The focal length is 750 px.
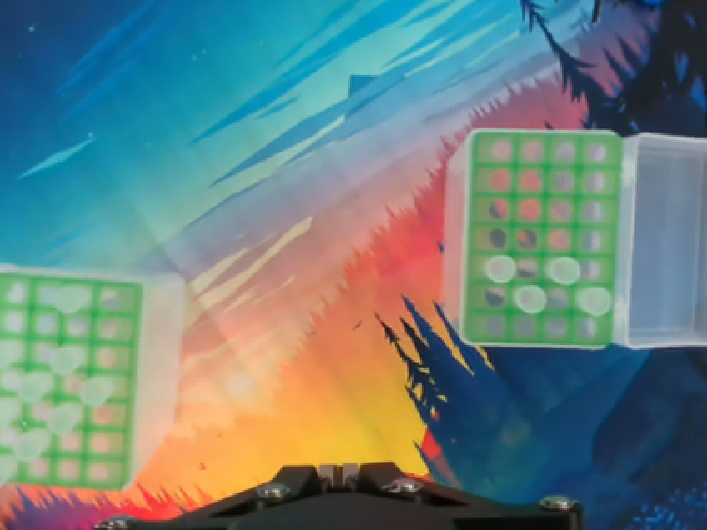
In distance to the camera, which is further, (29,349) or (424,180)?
(424,180)

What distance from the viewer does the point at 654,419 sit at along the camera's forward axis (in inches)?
22.71

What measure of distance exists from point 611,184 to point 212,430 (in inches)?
13.34

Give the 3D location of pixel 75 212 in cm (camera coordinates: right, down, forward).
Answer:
(-20.8, -3.9, 56.5)

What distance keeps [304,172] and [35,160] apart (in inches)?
7.89

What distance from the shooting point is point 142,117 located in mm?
563

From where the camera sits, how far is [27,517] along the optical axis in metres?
0.57

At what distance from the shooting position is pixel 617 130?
22.27 inches

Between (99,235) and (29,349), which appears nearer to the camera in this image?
(29,349)

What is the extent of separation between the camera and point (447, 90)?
1.850 ft

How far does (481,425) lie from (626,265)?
0.20m

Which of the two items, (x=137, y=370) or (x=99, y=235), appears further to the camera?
(x=99, y=235)

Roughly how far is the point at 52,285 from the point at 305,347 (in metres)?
0.20

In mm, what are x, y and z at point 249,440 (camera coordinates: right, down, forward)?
(-80, 135, 574)

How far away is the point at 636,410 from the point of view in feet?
1.89

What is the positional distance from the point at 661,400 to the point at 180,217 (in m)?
0.39

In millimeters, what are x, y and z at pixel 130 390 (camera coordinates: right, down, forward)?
(-130, 74, 440)

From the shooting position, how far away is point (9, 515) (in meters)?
0.57

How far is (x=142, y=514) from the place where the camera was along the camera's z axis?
1.892 ft

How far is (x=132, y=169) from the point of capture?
565 mm

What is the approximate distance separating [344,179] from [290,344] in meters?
0.13
